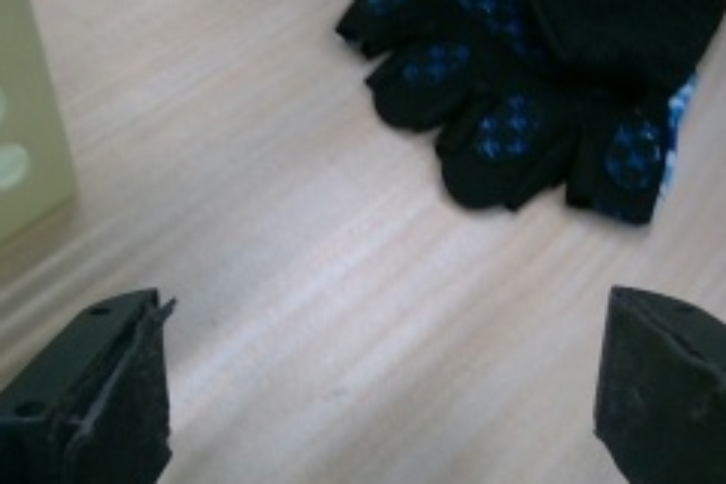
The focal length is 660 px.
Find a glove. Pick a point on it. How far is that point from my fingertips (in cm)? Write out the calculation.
Where the fingertips would meet: pixel (389, 325), depth ≈ 11.4 cm
Glove: pixel (503, 74), depth ≈ 16.3 cm
Ahead = object depth − fingertip depth = 16.3 − 11.4 = 4.9 cm
Right of the fingertips ≈ 3.3 cm
Down from the fingertips ≈ -5.9 cm
Distance = √(ahead² + right² + down²) = √(4.9² + 3.3² + (-5.9)²) = 8.3 cm
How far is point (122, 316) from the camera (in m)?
0.085
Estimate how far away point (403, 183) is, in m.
0.154
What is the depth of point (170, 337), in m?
0.128
